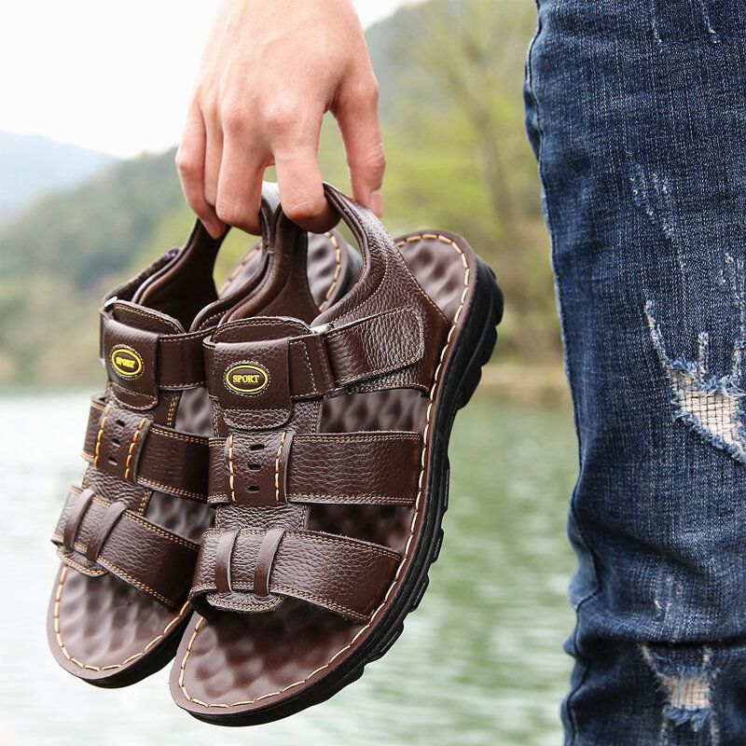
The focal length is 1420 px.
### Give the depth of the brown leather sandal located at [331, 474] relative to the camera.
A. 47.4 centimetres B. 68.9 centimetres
B

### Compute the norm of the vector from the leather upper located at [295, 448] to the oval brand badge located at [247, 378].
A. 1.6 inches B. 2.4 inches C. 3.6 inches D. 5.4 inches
A

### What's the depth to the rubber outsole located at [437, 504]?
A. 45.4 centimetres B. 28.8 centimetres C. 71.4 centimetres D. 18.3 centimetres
C

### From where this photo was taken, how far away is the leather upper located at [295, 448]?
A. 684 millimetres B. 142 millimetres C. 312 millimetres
A

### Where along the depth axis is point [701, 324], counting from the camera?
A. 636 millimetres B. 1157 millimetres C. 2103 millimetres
A

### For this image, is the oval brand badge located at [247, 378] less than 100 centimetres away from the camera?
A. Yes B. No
A

